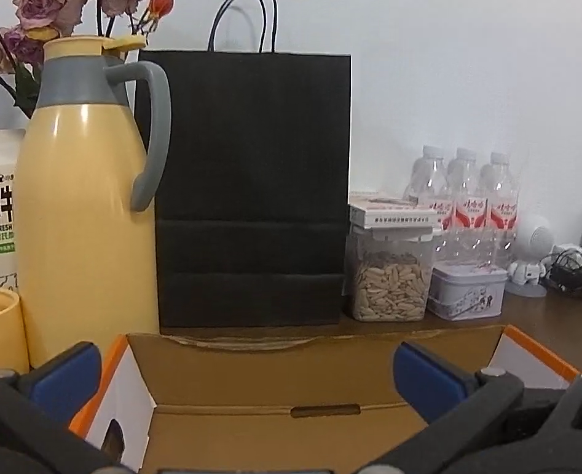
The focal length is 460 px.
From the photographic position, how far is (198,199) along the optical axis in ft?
1.717

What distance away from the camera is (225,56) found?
503mm

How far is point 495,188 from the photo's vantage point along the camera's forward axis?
0.686 m

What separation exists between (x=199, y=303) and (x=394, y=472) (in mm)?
491

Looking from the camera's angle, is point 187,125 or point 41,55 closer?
point 41,55

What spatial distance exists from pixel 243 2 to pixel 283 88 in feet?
0.594

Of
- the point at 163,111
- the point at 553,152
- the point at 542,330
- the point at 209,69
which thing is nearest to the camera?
the point at 163,111

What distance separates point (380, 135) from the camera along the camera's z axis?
0.667 m

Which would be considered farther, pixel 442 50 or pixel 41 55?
pixel 442 50

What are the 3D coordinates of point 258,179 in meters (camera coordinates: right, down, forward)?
(-0.037, -0.067, 0.531)

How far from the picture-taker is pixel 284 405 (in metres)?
0.365

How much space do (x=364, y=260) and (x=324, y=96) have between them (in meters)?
0.202

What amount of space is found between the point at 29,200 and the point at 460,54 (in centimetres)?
64.8

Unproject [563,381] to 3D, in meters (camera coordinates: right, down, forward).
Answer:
(0.207, 0.107, 0.288)

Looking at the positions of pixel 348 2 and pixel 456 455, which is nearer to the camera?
pixel 456 455

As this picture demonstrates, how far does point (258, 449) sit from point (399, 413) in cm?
12.9

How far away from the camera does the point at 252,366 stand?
1.160ft

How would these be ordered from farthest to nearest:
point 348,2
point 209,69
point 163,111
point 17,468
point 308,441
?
point 348,2
point 209,69
point 163,111
point 308,441
point 17,468

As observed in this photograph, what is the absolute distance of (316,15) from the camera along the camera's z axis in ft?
2.011

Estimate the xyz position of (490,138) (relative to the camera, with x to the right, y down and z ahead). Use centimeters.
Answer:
(33.5, -16.1, 70.2)

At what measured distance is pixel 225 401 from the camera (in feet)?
1.172

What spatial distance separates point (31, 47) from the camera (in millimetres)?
368

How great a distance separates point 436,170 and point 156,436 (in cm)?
53.9
